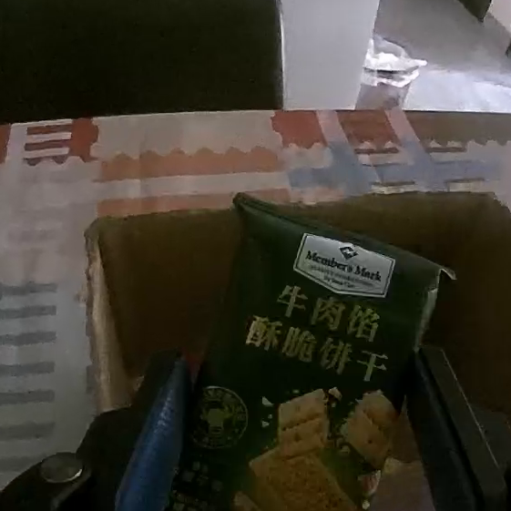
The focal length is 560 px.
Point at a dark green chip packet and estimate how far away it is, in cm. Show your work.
Location: (321, 319)
Edge pixels: (199, 377), (391, 438)
Apparent size = √((391 − 199)² + (438 − 377)²) = 201 px
True size ≈ 4.2 cm
Distance = focal length × true size / apparent size = 560 × 4.2 / 201 = 11.7 cm
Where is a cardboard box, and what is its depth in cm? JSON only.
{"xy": [155, 270], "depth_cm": 29.9}
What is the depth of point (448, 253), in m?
0.36
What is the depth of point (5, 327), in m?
0.38
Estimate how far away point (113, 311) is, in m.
0.31
